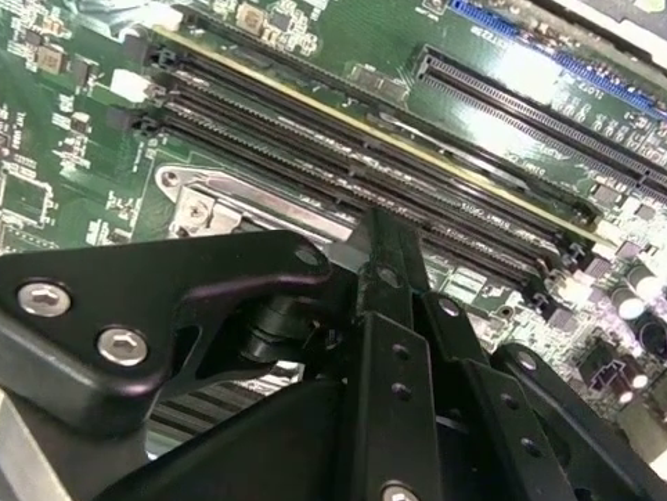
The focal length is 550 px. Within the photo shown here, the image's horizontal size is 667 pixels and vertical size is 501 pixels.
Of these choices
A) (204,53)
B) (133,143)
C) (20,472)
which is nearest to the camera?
(20,472)

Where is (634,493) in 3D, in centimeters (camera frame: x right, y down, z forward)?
(5.2, 4.2, 9.1)

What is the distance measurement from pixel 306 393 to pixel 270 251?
34mm

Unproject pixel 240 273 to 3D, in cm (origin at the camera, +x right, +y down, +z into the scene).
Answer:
(-1.7, 0.4, 9.9)

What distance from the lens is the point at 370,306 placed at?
0.11 m

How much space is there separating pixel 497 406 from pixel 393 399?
0.02 metres

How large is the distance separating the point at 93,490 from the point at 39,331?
0.02 metres

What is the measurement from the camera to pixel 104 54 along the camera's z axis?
0.561 feet

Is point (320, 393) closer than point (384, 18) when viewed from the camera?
Yes

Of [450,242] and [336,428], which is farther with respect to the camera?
[450,242]

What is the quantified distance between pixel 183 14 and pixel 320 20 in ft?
0.13

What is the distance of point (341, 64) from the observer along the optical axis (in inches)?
6.55

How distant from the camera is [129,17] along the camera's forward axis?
166 mm

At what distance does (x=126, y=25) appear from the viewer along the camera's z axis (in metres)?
0.17

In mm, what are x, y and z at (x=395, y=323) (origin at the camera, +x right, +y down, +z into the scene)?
(12, 14, 102)

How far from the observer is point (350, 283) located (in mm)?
124

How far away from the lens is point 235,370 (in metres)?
0.11

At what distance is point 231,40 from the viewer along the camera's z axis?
0.533ft

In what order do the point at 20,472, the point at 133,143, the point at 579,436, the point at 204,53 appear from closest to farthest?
the point at 20,472 < the point at 579,436 < the point at 204,53 < the point at 133,143

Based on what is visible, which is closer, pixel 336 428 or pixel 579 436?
pixel 336 428

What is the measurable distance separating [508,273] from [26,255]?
0.15 metres

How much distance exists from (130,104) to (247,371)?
10.2 cm

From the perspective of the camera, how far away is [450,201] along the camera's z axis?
7.13 inches
